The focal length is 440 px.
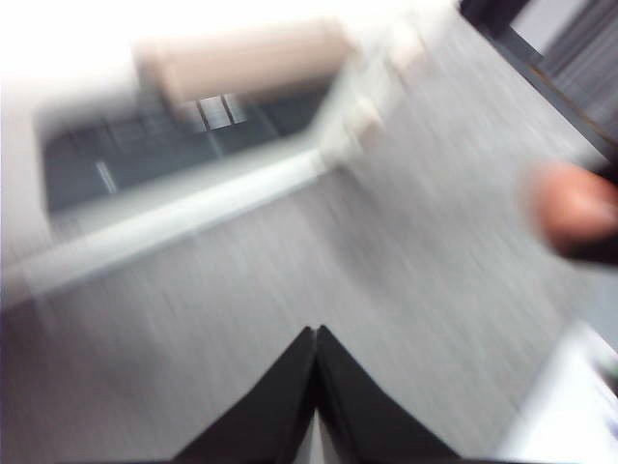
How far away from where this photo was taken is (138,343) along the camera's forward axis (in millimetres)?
312

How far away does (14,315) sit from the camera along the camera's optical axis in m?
0.29

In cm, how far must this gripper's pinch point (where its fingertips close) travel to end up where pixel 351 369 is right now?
3.1

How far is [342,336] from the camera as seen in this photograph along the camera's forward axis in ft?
1.26

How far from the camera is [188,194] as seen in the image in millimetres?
338

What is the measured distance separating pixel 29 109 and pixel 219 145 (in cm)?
25.0

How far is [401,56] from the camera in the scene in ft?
1.18

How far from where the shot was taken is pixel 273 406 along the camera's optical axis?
8.1 cm

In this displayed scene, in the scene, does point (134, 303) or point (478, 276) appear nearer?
point (134, 303)

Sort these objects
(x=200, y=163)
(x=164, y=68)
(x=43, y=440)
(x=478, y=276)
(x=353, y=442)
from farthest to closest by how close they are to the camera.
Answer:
1. (x=478, y=276)
2. (x=200, y=163)
3. (x=43, y=440)
4. (x=164, y=68)
5. (x=353, y=442)

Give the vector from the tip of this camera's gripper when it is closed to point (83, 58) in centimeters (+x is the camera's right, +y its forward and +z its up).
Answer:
(-9.5, 5.4, 10.0)

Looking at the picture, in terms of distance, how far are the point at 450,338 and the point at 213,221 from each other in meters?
0.25

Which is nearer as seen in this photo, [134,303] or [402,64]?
[134,303]

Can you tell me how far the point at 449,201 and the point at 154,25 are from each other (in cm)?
44.5

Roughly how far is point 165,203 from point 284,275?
12.4cm

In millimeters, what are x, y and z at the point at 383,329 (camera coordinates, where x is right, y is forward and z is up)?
(62, 407, -90)

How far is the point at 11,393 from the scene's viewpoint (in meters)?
0.27

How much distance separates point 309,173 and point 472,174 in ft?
0.88

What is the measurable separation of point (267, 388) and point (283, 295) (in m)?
0.30

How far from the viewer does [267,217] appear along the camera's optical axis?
0.42m

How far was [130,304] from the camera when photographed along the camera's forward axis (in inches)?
12.80

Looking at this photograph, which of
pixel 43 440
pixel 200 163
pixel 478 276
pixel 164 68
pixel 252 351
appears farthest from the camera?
pixel 478 276

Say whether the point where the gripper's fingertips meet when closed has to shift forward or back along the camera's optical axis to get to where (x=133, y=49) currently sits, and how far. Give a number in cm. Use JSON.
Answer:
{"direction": "forward", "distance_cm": 6.7}

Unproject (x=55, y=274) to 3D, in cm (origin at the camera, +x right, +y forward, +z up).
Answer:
(-17.3, 29.3, -2.8)

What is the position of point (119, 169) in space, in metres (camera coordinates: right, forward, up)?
(-0.163, 0.365, 0.052)

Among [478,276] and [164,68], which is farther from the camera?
[478,276]

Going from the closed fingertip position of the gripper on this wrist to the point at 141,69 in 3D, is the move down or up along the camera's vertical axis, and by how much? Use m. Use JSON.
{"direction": "up", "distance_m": 0.104}
